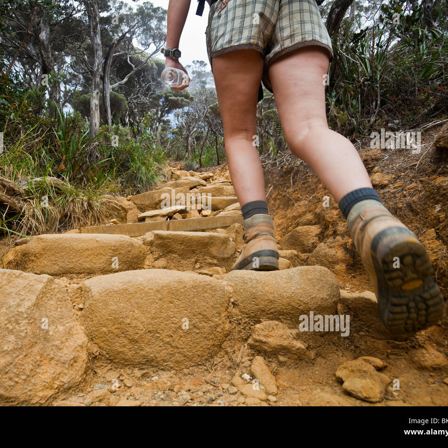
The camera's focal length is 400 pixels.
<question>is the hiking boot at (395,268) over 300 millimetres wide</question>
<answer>no</answer>
